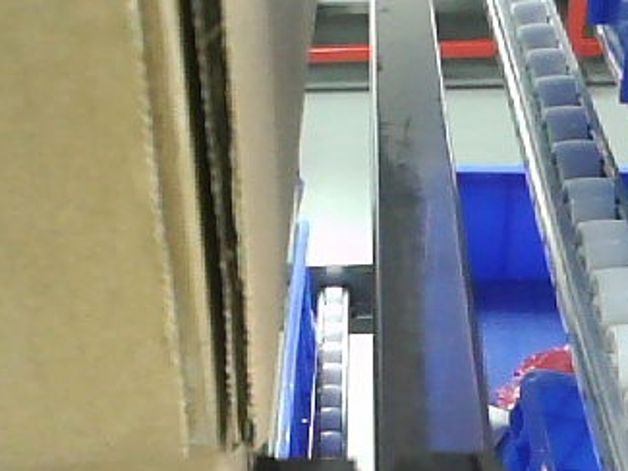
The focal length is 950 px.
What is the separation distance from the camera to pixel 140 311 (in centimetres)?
16.7

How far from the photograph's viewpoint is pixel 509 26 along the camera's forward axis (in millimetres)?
640

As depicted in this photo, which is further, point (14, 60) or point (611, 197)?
point (611, 197)

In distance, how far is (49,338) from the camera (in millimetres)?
170

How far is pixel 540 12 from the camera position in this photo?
25.44 inches

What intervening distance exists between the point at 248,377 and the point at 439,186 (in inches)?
9.47

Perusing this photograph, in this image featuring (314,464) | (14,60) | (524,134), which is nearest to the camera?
(314,464)

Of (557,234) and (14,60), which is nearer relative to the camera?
(14,60)

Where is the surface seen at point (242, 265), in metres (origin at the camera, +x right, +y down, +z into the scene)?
(-0.013, 0.005, 0.171)

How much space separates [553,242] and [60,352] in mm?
352

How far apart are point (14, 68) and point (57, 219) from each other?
0.99 inches

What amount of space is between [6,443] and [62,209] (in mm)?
55

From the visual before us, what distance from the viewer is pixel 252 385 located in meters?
0.186

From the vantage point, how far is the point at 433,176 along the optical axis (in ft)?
1.375

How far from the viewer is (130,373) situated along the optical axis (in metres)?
0.174

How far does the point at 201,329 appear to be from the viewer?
0.172 meters

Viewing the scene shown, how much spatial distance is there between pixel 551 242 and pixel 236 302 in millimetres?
340

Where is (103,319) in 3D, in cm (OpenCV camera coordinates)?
(-3.7, 1.5, 16.8)

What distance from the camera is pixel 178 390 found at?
0.177 meters

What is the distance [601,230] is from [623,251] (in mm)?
18

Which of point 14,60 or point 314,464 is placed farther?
point 14,60

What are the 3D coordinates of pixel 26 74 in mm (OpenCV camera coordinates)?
(-43, -24, 148)

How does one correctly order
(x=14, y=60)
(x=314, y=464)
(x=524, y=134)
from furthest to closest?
(x=524, y=134), (x=14, y=60), (x=314, y=464)
